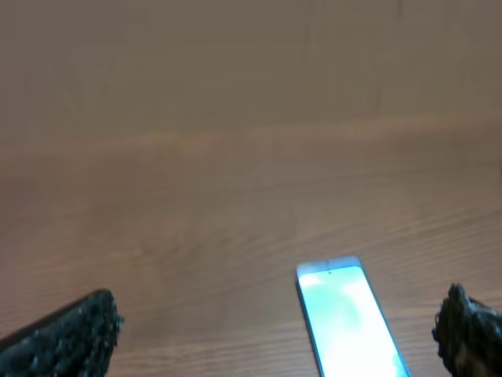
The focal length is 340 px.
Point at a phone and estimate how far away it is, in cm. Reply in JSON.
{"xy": [357, 351], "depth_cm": 31.2}
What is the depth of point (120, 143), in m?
0.55
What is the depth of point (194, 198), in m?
0.46
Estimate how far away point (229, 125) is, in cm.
59.8
